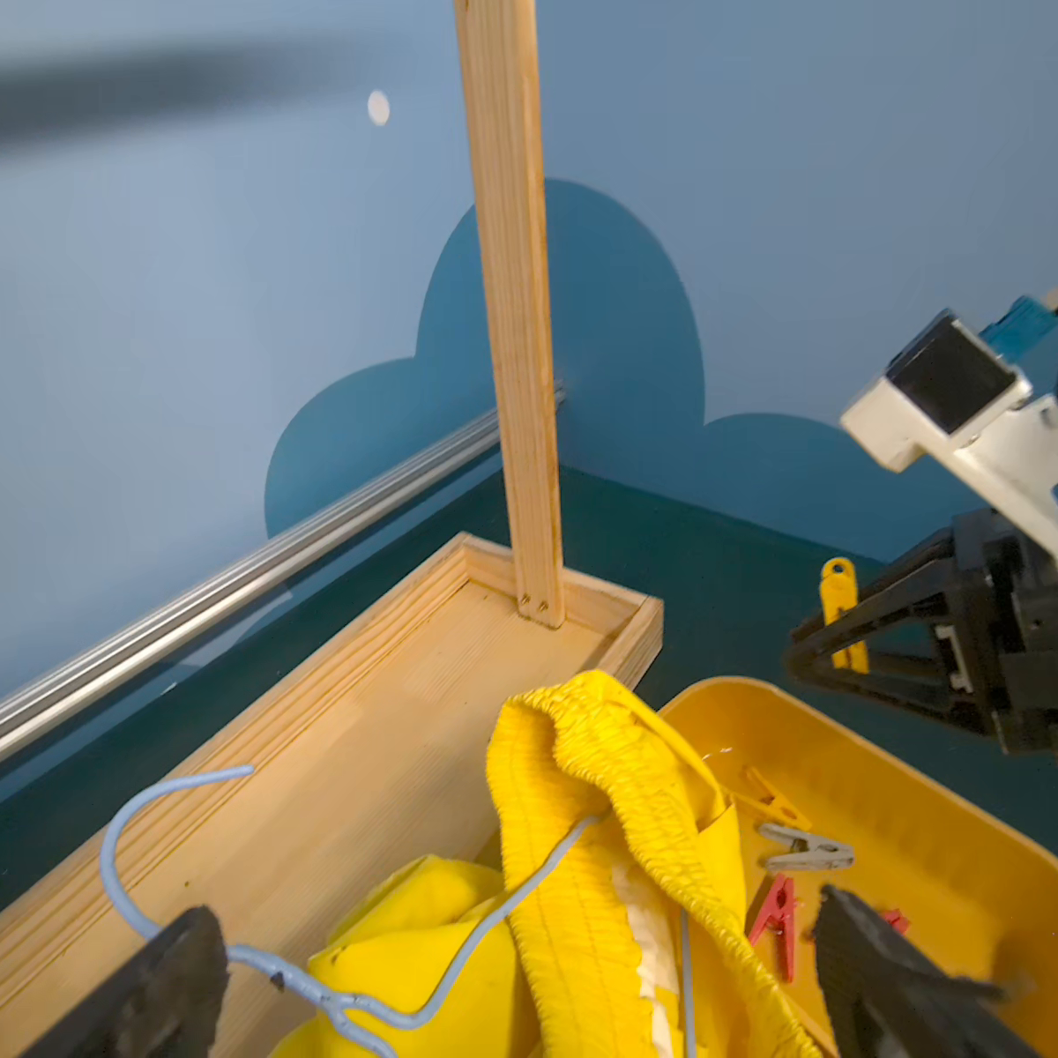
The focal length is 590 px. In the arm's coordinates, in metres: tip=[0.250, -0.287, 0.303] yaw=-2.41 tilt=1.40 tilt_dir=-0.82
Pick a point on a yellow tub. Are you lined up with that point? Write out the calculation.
Yellow tub: at (1010, 923)
Spot straight below the gripper: below the picture
Gap right in the picture ≈ 0.255 m
Gap up in the picture ≈ 0.111 m
Picture right, in the arm's axes = (cos(yaw), sin(yaw)) = (cos(-2.41), sin(-2.41)) = (-0.744, -0.668)
Picture up, in the arm's axes = (-sin(yaw), cos(yaw)) = (0.668, -0.744)
Move = gap right × picture right + gap up × picture up = 0.255 × (-0.744, -0.668) + 0.111 × (0.668, -0.744) = (-0.116, -0.253) m
Goal = tip + move = (0.250, -0.287) + (-0.116, -0.253) = (0.134, -0.540) m
Length of the move = √((-0.116)² + (-0.253)²) = 0.278 m
Lined up (within 0.02 m)? 0.278 ≥ 0.02, so no
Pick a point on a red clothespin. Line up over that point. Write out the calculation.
Red clothespin: at (775, 920)
Spot straight below the gripper: below the picture
Gap right in the picture ≈ 0.129 m
Gap up in the picture ≈ 0.123 m
Picture right, in the arm's axes = (cos(yaw), sin(yaw)) = (cos(-2.41), sin(-2.41)) = (-0.744, -0.668)
Picture up, in the arm's axes = (-sin(yaw), cos(yaw)) = (0.668, -0.744)
Move = gap right × picture right + gap up × picture up = 0.129 × (-0.744, -0.668) + 0.123 × (0.668, -0.744) = (-0.014, -0.178) m
Goal = tip + move = (0.250, -0.287) + (-0.014, -0.178) = (0.236, -0.465) m
Length of the move = √((-0.014)² + (-0.178)²) = 0.179 m
Lined up to begin with (within 0.02 m)? 0.179 ≥ 0.02, so no
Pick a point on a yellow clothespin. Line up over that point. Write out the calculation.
Yellow clothespin: at (839, 592)
Spot straight below the gripper: below the picture
Gap right in the picture ≈ 0.143 m
Gap up in the picture ≈ 0.168 m
Picture right, in the arm's axes = (cos(yaw), sin(yaw)) = (cos(-2.41), sin(-2.41)) = (-0.744, -0.668)
Picture up, in the arm's axes = (-sin(yaw), cos(yaw)) = (0.668, -0.744)
Move = gap right × picture right + gap up × picture up = 0.143 × (-0.744, -0.668) + 0.168 × (0.668, -0.744) = (0.006, -0.221) m
Goal = tip + move = (0.250, -0.287) + (0.006, -0.221) = (0.256, -0.508) m
Length of the move = √(0.006² + (-0.221)²) = 0.221 m
Lined up to begin with (within 0.02 m)? 0.221 ≥ 0.02, so no
